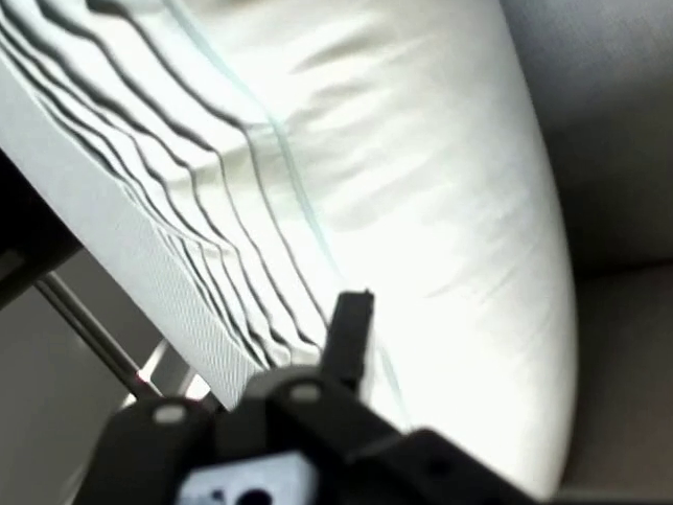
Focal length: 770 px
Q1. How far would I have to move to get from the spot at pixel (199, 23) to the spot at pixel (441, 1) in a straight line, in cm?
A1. 7.9 centimeters

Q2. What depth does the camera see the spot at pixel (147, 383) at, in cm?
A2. 136.1 centimeters

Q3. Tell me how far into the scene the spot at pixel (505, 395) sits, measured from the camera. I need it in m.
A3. 0.308 meters

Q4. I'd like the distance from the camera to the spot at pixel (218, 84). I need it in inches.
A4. 9.0 inches

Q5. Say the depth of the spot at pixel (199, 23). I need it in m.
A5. 0.216 meters

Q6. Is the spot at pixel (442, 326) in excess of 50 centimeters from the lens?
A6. no

